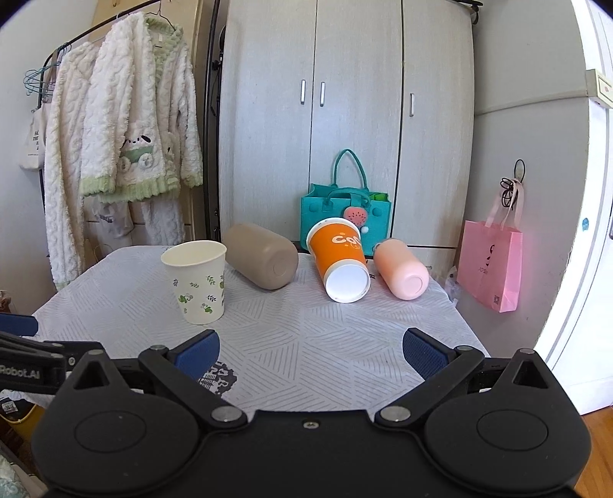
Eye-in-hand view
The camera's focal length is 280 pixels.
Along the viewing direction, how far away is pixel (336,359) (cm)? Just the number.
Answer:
26.7
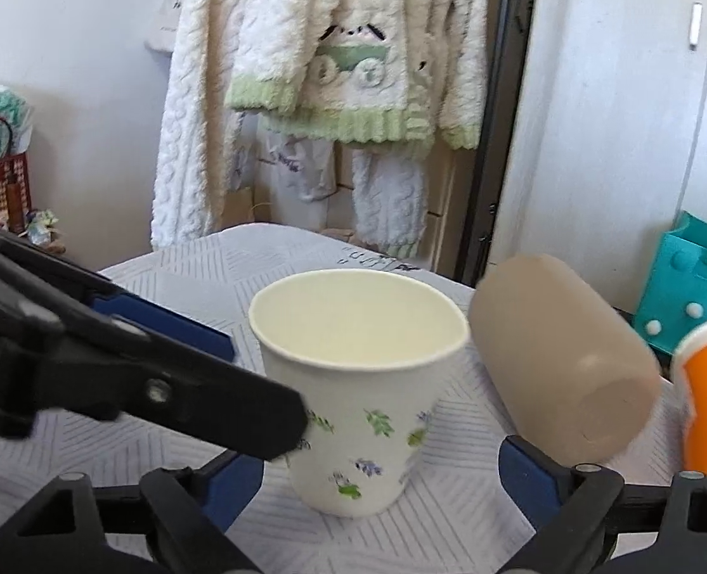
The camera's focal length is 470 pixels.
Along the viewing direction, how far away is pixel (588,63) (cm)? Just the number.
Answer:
73.0
